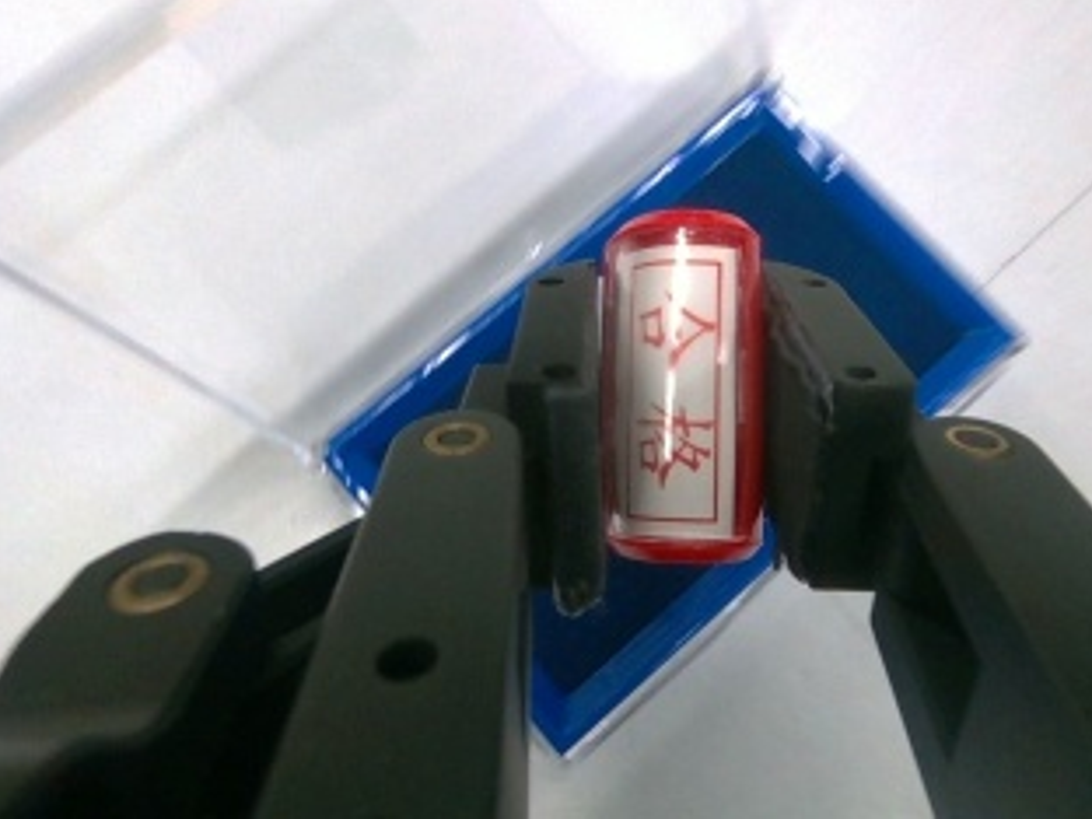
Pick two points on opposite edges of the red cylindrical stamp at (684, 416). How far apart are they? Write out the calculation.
Real size ≈ 4.7 cm
Endpoints: (684, 211), (684, 561)
Size in the image = 561 - 211 = 350 px
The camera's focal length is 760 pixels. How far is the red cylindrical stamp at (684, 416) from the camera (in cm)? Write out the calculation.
Distance = focal length · real size / size in the image = 760 · 4.7 / 350 = 10.2 cm
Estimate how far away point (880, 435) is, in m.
0.083
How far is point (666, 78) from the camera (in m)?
0.194
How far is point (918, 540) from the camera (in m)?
0.079
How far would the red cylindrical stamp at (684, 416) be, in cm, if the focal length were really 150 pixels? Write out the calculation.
Distance = focal length · real size / size in the image = 150 · 4.7 / 350 = 2.0 cm
